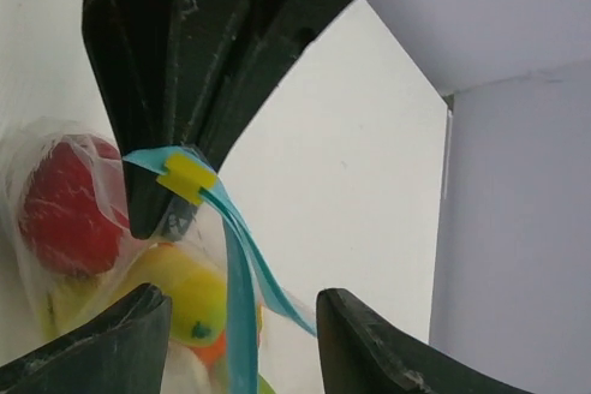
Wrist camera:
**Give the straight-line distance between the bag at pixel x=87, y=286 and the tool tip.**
About 10.7cm

